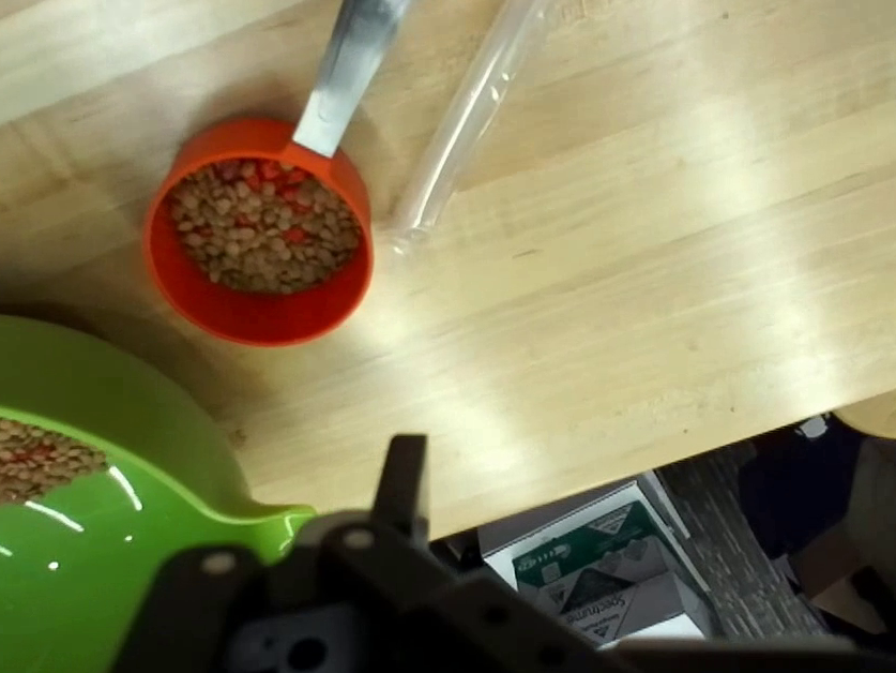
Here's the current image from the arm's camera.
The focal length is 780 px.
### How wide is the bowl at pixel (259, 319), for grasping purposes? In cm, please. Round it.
approx. 8 cm

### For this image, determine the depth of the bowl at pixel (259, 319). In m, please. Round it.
approx. 0.29 m

